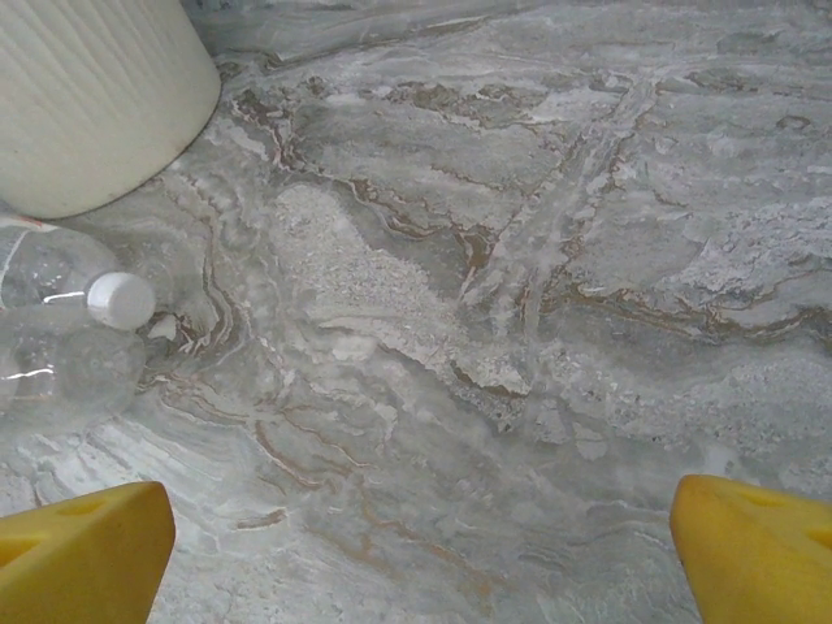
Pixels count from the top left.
- the bottle at pixel 59,367 L/R: left
- left or right the white cap at pixel 120,298: left
